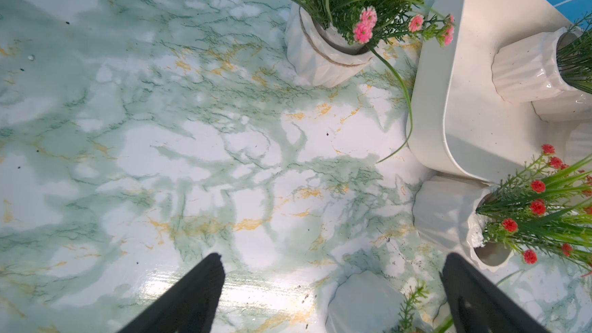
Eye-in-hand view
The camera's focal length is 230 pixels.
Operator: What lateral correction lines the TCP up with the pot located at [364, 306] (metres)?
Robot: Close to 0.035m right.
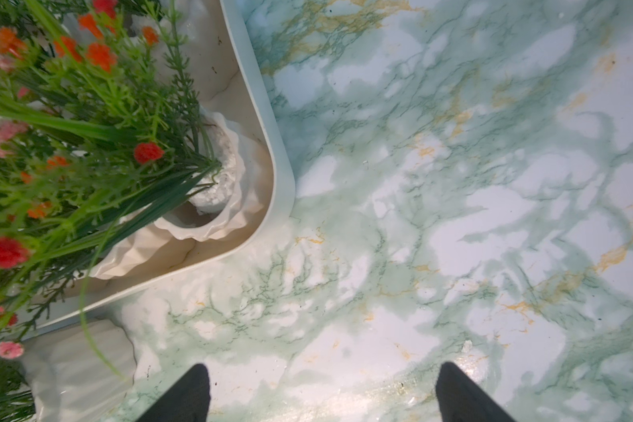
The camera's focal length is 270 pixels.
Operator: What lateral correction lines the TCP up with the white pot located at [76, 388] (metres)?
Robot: Close to 0.197m left.
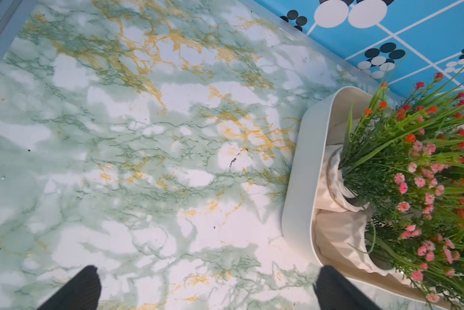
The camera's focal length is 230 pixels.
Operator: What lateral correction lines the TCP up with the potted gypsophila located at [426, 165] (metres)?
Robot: Close to 0.240m right.
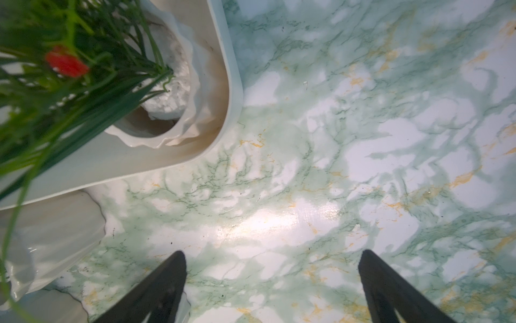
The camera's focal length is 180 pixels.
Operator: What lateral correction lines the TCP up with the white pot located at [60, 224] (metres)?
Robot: Close to 0.218m left.
